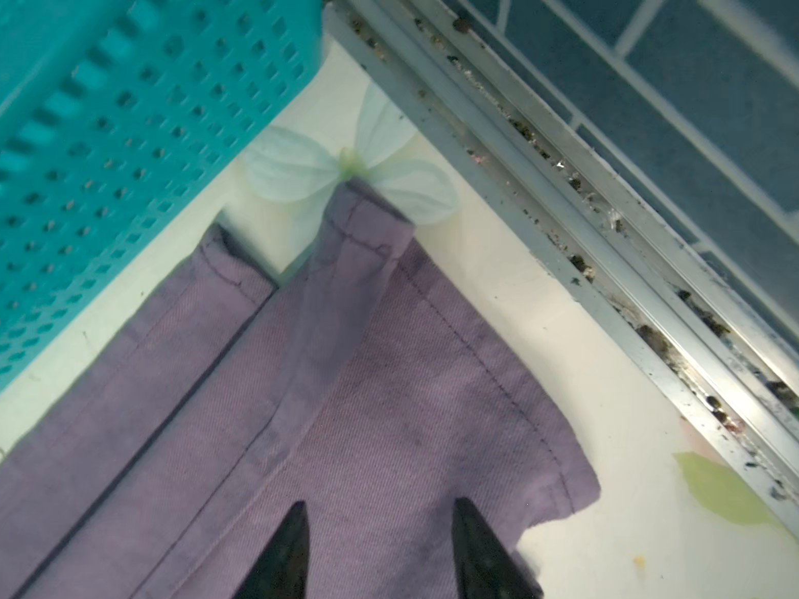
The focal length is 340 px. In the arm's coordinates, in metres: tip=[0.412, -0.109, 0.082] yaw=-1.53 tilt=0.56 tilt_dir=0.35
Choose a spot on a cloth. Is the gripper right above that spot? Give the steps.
Cloth: pixel (370, 407)
Where the gripper would land: (401, 441)
Error right in the image ≈ -0.014 m
Error up in the image ≈ 0.015 m
Image right, in the arm's axes = (cos(yaw), sin(yaw)) = (cos(-1.53), sin(-1.53)) = (0.041, -0.999)
Image up, in the arm's axes = (-sin(yaw), cos(yaw)) = (0.999, 0.041)
Move = error right * image right + error up * image up = -0.014 * (0.041, -0.999) + 0.015 * (0.999, 0.041) = (0.014, 0.015) m
Target = tip + move = (0.412, -0.109) + (0.014, 0.015) = (0.426, -0.094) m
Distance to move = sqrt(0.014^2 + 0.015^2) = 0.021 m
Lined up (within 0.02 m)? 0.021 >= 0.02, so no
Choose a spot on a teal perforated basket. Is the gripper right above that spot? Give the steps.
Teal perforated basket: pixel (64, 116)
Where the gripper would land: (401, 441)
Error right in the image ≈ -0.082 m
Error up in the image ≈ 0.100 m
Image right, in the arm's axes = (cos(yaw), sin(yaw)) = (cos(-1.53), sin(-1.53)) = (0.041, -0.999)
Image up, in the arm's axes = (-sin(yaw), cos(yaw)) = (0.999, 0.041)
Move = error right * image right + error up * image up = -0.082 * (0.041, -0.999) + 0.100 * (0.999, 0.041) = (0.097, 0.086) m
Target = tip + move = (0.412, -0.109) + (0.097, 0.086) = (0.509, -0.023) m
Distance to move = sqrt(0.097^2 + 0.086^2) = 0.130 m
Lined up (within 0.02 m)? 0.130 >= 0.02, so no
